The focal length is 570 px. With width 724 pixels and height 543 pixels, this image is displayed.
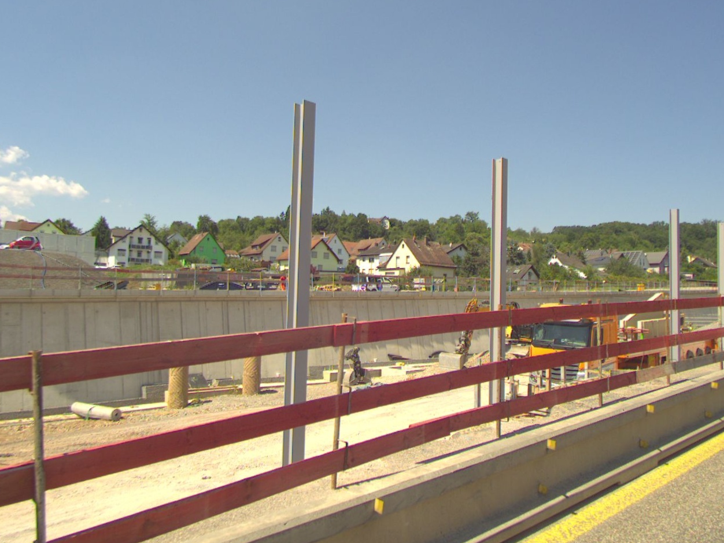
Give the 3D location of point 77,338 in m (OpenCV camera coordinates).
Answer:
(-13.14, 2.97, 25.72)

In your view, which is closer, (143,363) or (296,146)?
(296,146)

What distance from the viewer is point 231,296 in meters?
32.2

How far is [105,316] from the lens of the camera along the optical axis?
2696 cm

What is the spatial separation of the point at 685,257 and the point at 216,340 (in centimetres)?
2231

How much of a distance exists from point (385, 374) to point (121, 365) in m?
15.3

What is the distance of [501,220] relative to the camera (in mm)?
11461

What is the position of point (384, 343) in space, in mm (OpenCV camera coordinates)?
(1504, 4689, 39474)

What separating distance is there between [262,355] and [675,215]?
72.1ft

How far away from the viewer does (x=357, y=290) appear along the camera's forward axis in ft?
125

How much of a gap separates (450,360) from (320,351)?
308 inches

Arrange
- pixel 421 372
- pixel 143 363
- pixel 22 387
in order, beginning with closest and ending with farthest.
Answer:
pixel 22 387 < pixel 143 363 < pixel 421 372

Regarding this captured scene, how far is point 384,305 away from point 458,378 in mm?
11177

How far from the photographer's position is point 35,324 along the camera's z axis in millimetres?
24414

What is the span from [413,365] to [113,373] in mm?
18548

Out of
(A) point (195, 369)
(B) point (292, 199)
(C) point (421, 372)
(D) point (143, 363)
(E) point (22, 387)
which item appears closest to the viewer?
(B) point (292, 199)

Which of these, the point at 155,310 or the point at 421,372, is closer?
the point at 155,310

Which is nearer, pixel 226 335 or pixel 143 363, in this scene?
pixel 143 363

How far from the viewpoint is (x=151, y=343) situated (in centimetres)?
2845

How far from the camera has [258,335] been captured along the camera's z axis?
32815 mm

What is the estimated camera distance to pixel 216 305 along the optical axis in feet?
103

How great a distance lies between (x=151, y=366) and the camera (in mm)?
28204

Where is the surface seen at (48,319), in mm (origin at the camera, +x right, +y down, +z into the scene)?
(-14046, 2065, 24892)
